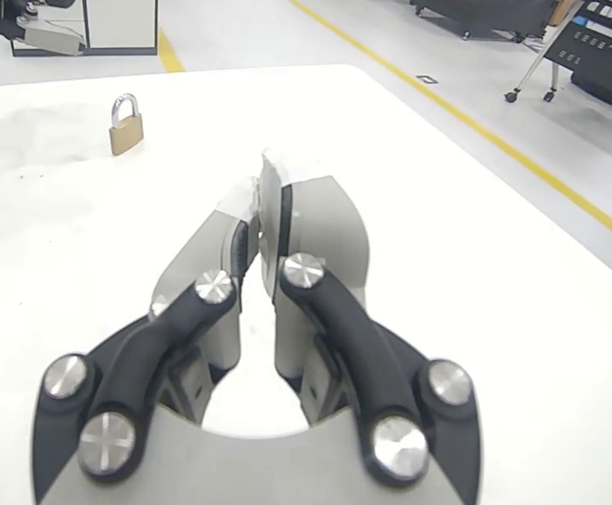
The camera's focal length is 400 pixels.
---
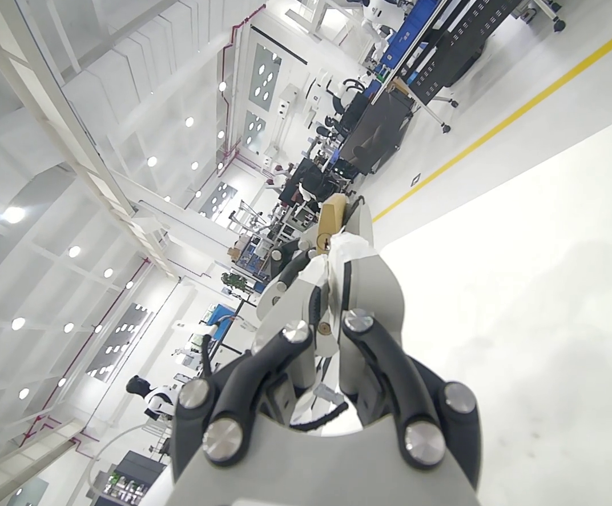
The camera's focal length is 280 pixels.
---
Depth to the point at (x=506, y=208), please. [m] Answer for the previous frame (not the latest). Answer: roughly 0.472 meters
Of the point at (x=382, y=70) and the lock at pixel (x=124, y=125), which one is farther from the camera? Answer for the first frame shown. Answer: the point at (x=382, y=70)
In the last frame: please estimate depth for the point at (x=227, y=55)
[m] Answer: roughly 4.702 meters
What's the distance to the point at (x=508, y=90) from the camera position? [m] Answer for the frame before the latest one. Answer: roughly 2.615 meters
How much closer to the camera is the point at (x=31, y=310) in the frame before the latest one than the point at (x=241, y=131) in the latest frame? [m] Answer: 5.687 meters
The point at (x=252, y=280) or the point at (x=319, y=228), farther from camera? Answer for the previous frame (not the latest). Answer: the point at (x=252, y=280)
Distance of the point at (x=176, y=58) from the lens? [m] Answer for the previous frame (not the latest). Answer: roughly 1.976 meters
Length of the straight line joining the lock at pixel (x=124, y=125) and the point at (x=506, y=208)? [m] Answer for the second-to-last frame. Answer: roughly 0.431 meters
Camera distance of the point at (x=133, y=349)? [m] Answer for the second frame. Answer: roughly 5.341 meters
